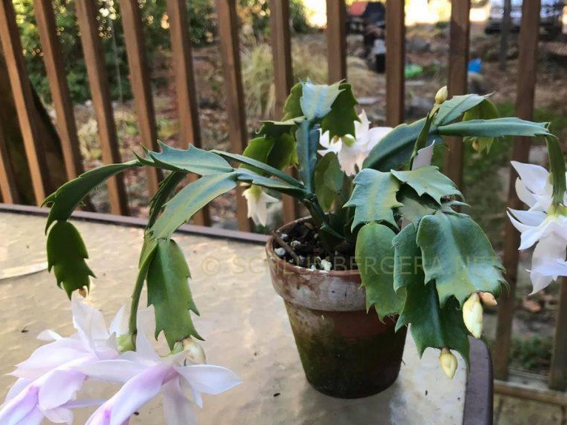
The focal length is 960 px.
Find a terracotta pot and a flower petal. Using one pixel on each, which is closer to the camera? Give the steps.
Terracotta pot: at (337, 329), depth ≈ 60.2 cm
Flower petal: at (179, 415), depth ≈ 51.3 cm
Compare the depths: 51.3 < 60.2
Closer to the camera: flower petal
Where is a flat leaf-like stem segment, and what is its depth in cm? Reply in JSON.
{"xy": [170, 293], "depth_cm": 51.1}
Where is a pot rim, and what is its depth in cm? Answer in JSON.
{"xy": [303, 269], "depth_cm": 57.7}
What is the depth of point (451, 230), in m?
0.496
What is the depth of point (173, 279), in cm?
51.5
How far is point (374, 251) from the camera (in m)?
0.507
